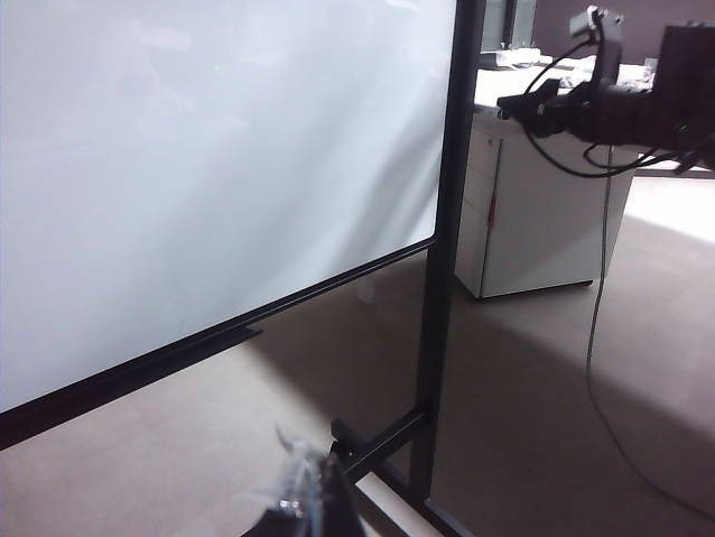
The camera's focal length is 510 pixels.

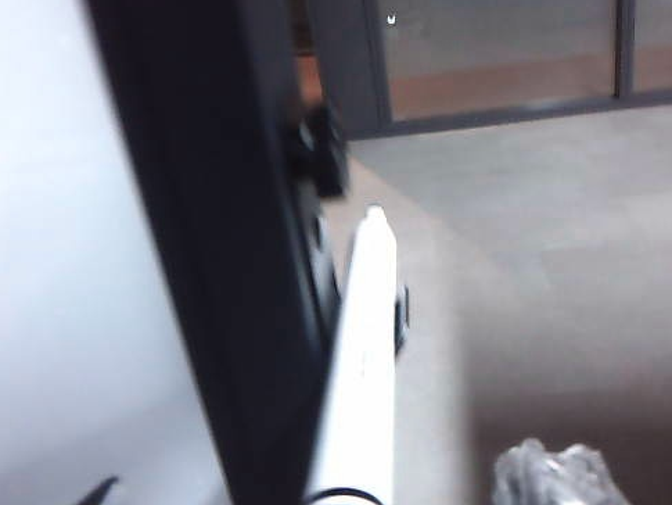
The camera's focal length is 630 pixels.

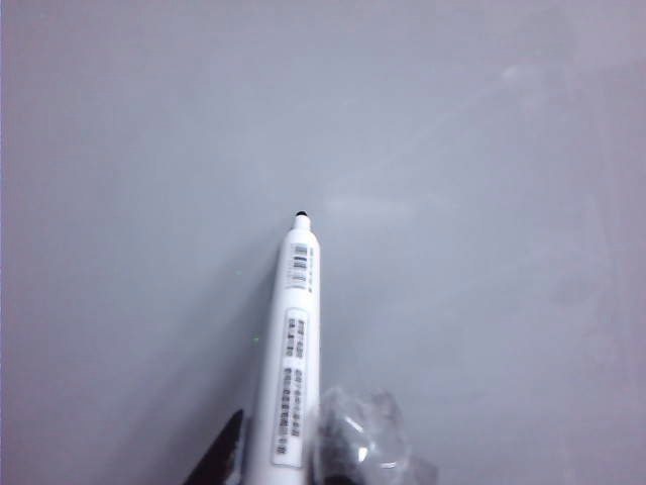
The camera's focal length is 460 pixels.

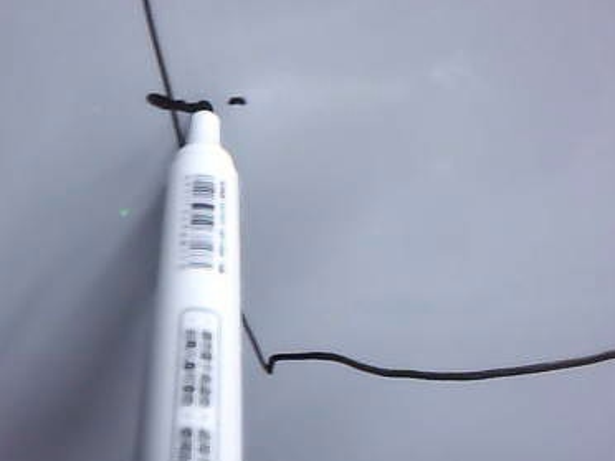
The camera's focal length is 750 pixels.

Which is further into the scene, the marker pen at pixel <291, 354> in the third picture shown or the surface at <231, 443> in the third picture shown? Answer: The marker pen at pixel <291, 354> in the third picture shown.
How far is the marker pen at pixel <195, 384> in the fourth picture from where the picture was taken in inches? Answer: Approx. 4.3 inches.
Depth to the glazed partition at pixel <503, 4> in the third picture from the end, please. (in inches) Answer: Approx. 101.6 inches.
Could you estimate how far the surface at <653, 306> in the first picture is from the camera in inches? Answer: Approx. 70.1 inches.
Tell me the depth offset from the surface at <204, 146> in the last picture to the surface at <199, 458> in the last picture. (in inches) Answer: Approx. -1.8 inches.
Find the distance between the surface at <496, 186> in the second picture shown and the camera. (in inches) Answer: Approx. 90.6 inches.
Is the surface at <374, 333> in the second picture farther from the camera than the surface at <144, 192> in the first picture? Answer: No.
